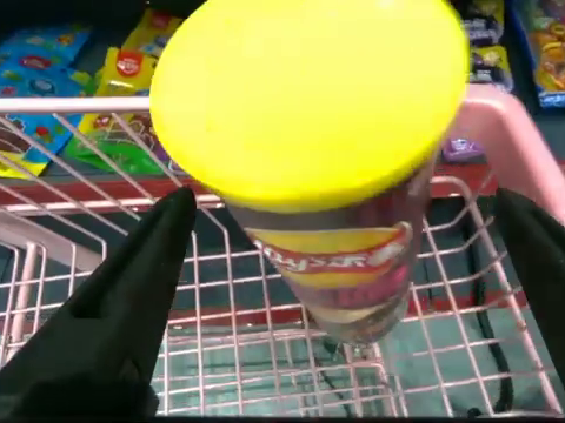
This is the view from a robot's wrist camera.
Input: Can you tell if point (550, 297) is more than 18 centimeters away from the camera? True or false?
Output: false
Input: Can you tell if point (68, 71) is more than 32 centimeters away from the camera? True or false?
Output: true
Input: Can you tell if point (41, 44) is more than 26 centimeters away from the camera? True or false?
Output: true
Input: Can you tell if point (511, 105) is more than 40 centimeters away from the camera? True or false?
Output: false
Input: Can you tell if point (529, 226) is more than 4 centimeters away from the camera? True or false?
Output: true
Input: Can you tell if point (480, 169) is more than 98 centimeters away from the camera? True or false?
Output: false
